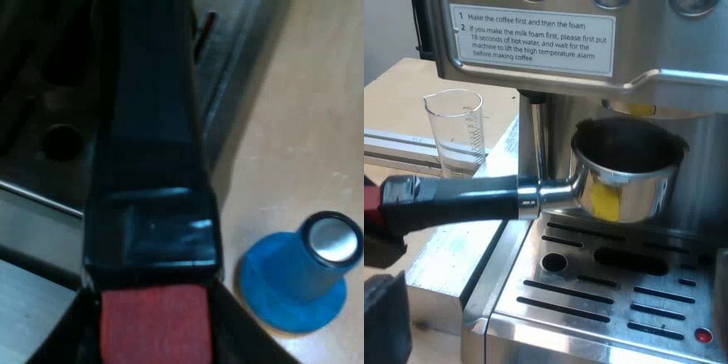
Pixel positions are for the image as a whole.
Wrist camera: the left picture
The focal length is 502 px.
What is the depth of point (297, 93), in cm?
30.7
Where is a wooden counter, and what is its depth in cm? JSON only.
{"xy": [326, 125], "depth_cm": 29.8}
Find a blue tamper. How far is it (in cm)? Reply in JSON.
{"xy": [297, 273], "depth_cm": 21.1}
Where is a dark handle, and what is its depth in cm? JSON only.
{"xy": [147, 165], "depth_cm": 10.0}
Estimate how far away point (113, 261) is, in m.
0.089
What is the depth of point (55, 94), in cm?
24.1
